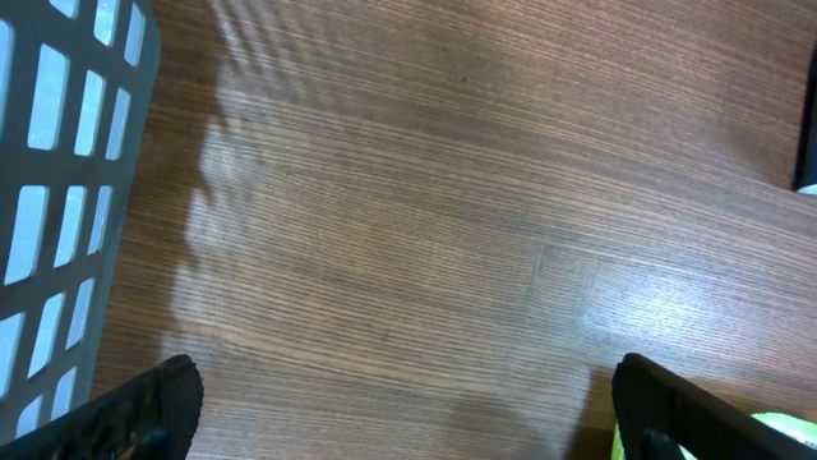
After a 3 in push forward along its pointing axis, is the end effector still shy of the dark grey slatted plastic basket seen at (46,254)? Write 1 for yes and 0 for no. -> 0
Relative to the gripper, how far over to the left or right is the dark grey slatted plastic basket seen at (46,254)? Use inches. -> Best guess: 4.9 in left.
